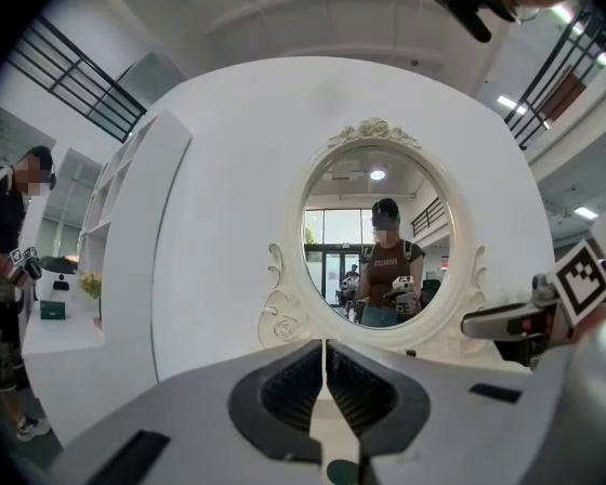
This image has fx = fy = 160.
Seen from the camera, pixel 321,282 lies at a depth of 42.4 centimeters.
Between pixel 193,140 and pixel 317,276, the object deeper in the scene is pixel 193,140.
Along the camera's viewing axis, pixel 409,336 is 30.1 centimeters out.
The vector from pixel 317,276 to pixel 193,140 has a length of 110.4 centimeters.
The camera's distance to pixel 180,305 comes out to 56.1 centimeters.
